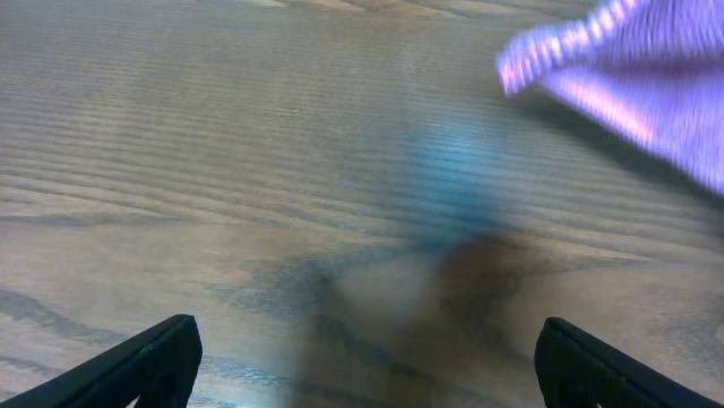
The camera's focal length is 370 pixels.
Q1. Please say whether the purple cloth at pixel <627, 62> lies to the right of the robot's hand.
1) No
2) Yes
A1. 2

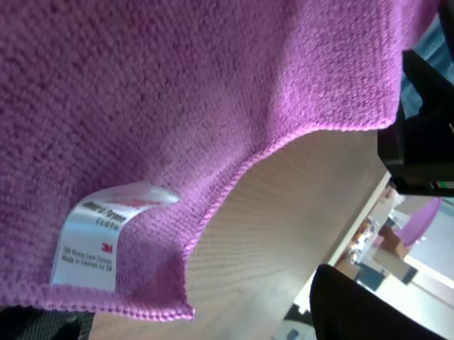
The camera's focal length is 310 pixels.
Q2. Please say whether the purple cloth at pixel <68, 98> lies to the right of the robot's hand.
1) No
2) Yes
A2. 1

